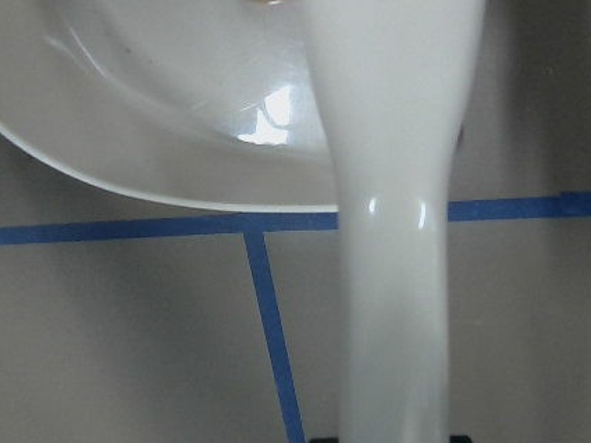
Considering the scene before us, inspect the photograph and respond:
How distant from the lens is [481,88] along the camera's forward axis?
0.849 feet

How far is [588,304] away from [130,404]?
0.266 meters

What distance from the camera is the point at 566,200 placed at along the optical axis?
0.270m

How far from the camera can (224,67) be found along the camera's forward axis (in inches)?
10.81

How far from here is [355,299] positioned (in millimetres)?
129

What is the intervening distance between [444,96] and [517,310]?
8.15 inches

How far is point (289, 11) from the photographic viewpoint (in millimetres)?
260

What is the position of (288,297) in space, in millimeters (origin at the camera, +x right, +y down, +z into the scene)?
(-3, 39, 328)

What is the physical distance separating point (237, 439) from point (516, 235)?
208 mm

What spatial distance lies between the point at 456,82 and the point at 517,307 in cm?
20.5

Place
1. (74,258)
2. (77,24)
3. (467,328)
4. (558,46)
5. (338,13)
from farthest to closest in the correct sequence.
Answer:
(74,258)
(467,328)
(77,24)
(558,46)
(338,13)

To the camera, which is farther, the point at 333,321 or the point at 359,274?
the point at 333,321

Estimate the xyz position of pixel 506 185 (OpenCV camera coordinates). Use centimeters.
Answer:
(9.2, -1.6, 27.4)

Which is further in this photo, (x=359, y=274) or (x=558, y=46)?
(x=558, y=46)

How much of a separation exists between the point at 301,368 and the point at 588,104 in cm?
19.6

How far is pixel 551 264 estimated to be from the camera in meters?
0.286

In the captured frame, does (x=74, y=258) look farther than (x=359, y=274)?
Yes

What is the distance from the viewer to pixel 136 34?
0.903ft

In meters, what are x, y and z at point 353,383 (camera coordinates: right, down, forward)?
(0.012, 0.033, 0.130)

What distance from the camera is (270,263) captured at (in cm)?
32.2

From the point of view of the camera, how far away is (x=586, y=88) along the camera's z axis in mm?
249

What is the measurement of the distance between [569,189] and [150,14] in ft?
0.624

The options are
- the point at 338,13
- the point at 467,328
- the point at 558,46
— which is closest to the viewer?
the point at 338,13
